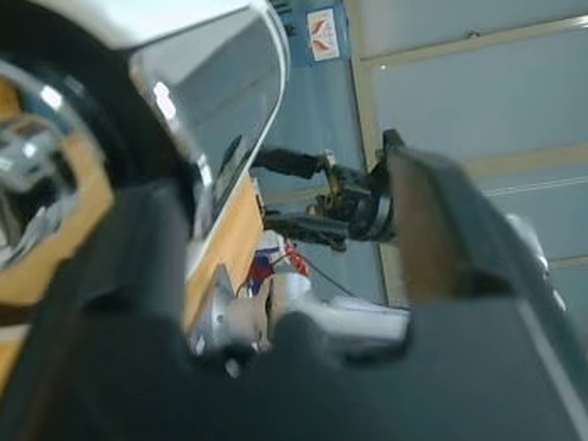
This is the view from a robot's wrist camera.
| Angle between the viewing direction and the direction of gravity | 80° |
